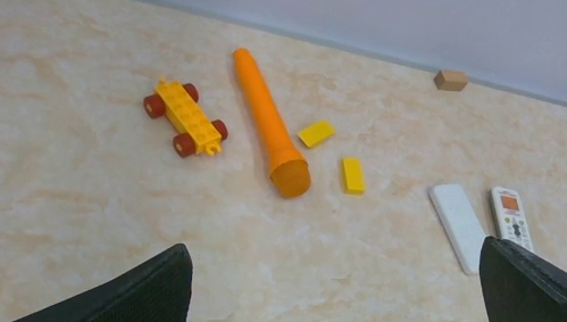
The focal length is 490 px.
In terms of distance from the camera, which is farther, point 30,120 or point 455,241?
point 455,241

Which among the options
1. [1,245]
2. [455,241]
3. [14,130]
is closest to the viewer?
[1,245]

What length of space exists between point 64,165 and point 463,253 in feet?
1.606

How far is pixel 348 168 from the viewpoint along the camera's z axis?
0.652m

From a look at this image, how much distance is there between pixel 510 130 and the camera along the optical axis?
819mm

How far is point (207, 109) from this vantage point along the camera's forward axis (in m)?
0.657

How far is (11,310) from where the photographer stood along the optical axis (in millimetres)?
463

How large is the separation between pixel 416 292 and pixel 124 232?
34.4 cm

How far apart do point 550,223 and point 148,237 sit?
588 mm

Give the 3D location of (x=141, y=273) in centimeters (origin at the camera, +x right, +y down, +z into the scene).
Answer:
(-3.3, 2.7, 12.0)

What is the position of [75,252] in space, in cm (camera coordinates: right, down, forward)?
(-20.3, 9.1, 50.7)

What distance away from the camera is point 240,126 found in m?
0.655

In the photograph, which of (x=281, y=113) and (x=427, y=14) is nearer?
(x=281, y=113)

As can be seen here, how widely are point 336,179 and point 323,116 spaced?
106 mm

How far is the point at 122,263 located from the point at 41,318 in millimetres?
446

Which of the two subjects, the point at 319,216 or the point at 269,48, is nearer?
the point at 319,216

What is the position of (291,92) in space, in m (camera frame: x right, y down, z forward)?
(0.014, -0.097, 0.717)

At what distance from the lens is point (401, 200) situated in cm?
66.0

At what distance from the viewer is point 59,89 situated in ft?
2.009

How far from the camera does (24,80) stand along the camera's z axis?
60.5cm

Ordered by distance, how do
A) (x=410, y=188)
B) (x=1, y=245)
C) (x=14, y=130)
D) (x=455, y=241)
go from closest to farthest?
(x=1, y=245) → (x=14, y=130) → (x=455, y=241) → (x=410, y=188)

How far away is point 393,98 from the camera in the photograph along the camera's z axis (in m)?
0.776

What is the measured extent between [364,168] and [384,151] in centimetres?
5.3
